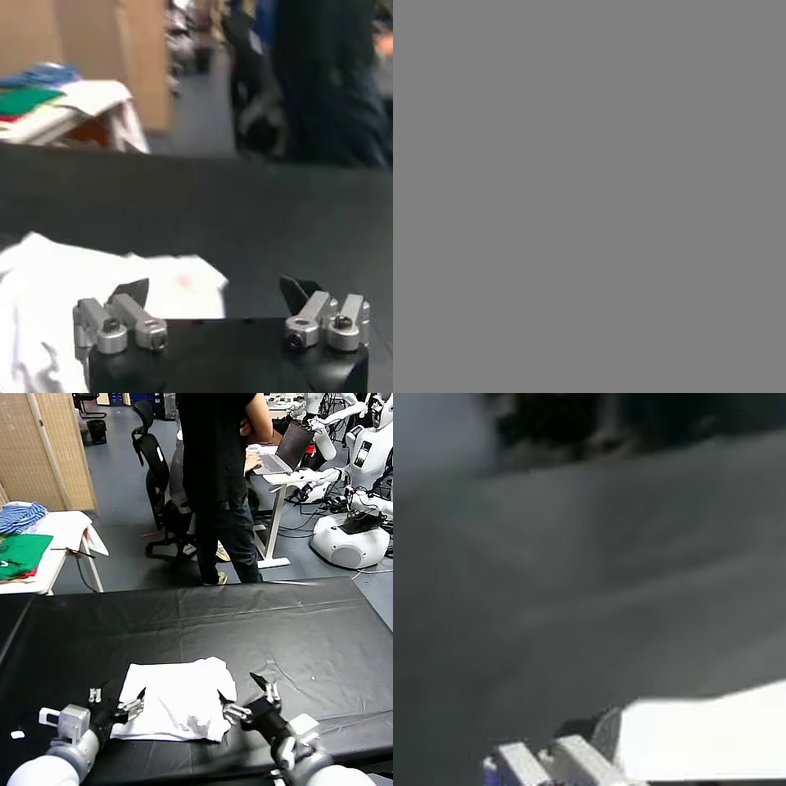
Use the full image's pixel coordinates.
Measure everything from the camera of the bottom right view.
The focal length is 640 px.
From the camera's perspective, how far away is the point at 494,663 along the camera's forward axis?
362 mm

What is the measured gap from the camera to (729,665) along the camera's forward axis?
328 millimetres

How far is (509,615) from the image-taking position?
39.0cm

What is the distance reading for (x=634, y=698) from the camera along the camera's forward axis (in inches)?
12.76

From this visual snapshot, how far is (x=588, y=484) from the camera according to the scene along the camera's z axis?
0.488 meters

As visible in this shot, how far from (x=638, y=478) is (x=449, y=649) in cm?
19.7

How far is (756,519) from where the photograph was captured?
0.424m

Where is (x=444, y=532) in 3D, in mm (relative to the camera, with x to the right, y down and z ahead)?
(-98, -40, 468)

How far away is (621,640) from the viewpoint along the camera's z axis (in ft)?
1.172

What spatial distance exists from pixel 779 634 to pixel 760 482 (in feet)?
0.521

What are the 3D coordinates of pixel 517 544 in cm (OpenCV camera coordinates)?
(-4.6, -3.1, 44.2)

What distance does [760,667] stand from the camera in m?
0.323

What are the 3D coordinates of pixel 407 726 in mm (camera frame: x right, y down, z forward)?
(-87, 68, 339)

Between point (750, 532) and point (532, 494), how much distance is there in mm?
170

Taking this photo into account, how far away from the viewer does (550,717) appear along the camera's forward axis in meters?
0.326

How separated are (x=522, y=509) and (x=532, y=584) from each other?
88mm
